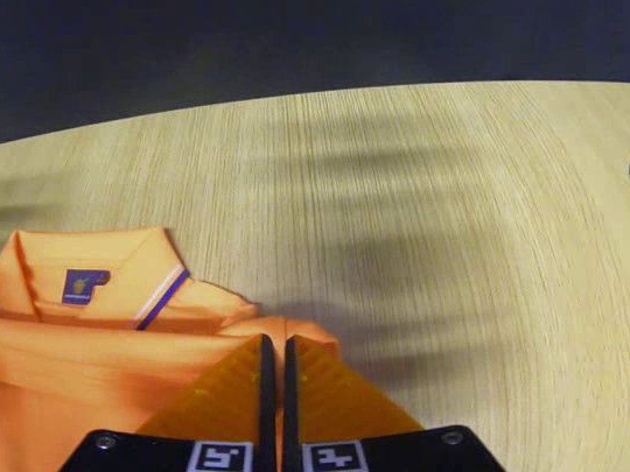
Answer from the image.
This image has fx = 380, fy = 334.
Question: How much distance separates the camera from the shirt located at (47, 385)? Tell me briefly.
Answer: Its depth is about 0.175 m.

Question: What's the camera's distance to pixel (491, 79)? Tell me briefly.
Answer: Somewhere near 0.287 m.

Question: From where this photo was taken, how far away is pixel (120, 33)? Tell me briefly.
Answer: Roughly 0.209 m.

